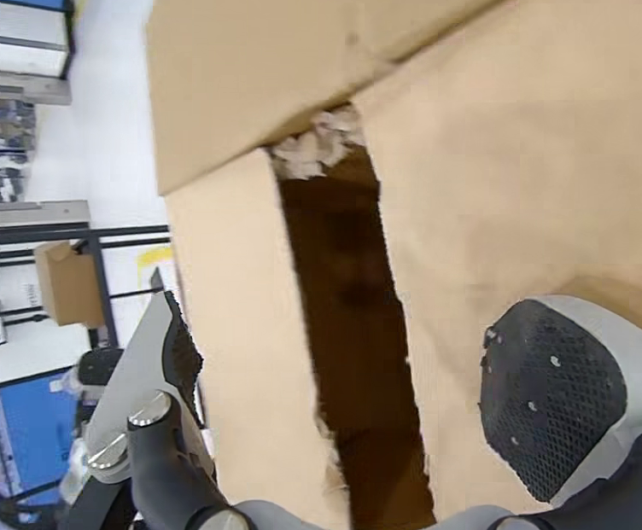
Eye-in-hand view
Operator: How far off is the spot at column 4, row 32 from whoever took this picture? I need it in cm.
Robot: 381.6 cm
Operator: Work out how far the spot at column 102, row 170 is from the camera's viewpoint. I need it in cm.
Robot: 379.0 cm
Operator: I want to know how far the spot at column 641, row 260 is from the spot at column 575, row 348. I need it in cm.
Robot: 2.8 cm
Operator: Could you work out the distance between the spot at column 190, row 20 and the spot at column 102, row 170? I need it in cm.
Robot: 405.9 cm
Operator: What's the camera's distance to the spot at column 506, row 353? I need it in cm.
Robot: 9.4 cm
